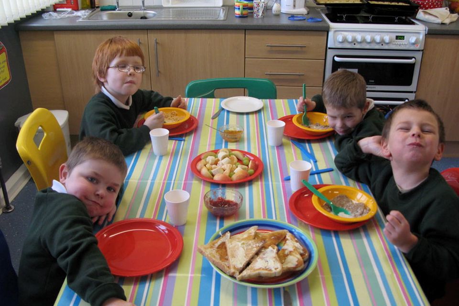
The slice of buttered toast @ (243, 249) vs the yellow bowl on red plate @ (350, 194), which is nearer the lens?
The slice of buttered toast
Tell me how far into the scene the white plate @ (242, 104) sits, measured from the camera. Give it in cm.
257.5 centimeters
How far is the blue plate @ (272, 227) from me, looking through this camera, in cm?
173.2 centimeters
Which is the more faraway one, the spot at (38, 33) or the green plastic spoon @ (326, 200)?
The spot at (38, 33)
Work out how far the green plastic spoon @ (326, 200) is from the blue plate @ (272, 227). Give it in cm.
18.6 centimeters
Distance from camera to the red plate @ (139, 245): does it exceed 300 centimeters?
No
